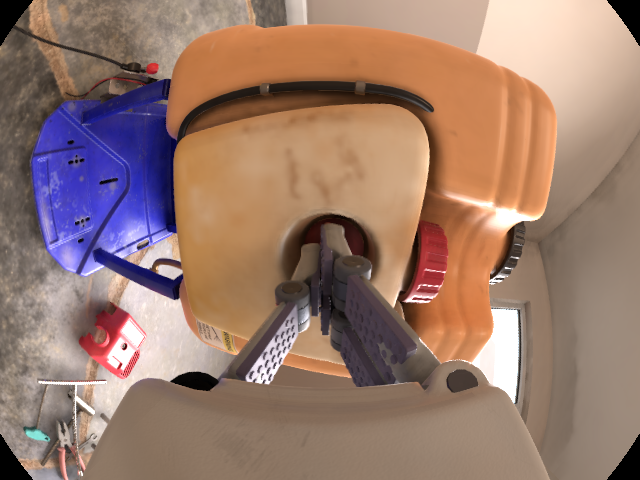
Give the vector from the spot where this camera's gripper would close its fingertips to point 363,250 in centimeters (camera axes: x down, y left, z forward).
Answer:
(-0.9, -2.9, 2.5)

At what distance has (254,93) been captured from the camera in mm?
121

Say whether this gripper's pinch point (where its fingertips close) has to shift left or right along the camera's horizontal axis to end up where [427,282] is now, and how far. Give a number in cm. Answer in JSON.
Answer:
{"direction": "right", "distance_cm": 7.2}

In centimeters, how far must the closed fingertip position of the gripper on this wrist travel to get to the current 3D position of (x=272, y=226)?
3.7

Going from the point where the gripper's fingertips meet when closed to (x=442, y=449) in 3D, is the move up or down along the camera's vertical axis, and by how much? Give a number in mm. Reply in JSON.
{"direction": "down", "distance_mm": 16}

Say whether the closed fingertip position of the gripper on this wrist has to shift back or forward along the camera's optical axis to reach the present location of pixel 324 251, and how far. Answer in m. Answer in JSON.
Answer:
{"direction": "back", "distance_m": 0.030}

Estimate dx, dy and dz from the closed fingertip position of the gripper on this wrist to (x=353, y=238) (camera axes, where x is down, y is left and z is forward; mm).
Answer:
(-18, -22, 21)

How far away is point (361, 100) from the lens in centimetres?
12.4

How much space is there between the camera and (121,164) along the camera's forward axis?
0.268 m

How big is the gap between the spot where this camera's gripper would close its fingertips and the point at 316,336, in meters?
0.061

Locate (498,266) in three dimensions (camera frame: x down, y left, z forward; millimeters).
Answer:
(32, -218, 214)

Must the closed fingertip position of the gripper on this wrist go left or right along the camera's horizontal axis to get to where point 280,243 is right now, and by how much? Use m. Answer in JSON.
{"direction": "left", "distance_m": 0.024}

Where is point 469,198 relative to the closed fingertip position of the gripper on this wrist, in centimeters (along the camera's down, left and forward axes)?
(-4.6, -10.5, 0.4)

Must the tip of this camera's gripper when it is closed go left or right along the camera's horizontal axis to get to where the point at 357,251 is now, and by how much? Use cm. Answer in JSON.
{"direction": "right", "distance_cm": 2.5}

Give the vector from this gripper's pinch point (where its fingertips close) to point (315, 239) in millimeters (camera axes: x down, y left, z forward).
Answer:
(-17, 4, 26)

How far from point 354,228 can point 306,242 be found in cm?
3.5

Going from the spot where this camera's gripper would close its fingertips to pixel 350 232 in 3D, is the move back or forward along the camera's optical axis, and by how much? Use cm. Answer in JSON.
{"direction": "forward", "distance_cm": 2.1}

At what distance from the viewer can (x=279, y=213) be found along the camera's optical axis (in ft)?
0.407

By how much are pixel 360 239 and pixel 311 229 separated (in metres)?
0.034
